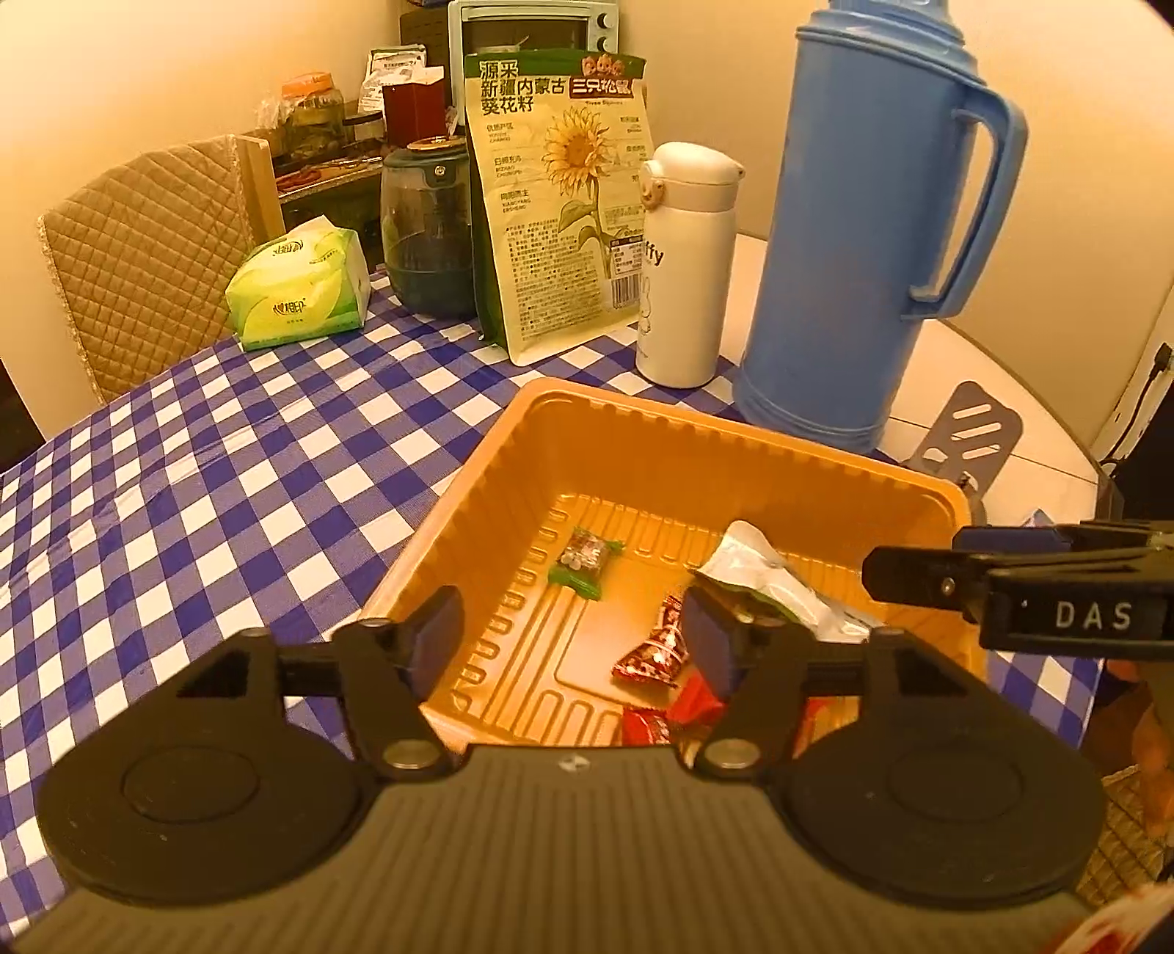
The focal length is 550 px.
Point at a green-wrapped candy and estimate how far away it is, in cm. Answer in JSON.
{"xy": [584, 562], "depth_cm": 29.8}
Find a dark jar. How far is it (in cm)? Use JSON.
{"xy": [426, 228], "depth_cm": 44.7}
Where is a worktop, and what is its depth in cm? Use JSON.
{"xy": [184, 470], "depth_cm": 35.9}
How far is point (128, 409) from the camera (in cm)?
42.5
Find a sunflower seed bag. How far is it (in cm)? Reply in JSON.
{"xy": [558, 199], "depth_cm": 42.3}
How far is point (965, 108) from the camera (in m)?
0.193
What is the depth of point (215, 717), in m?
0.058
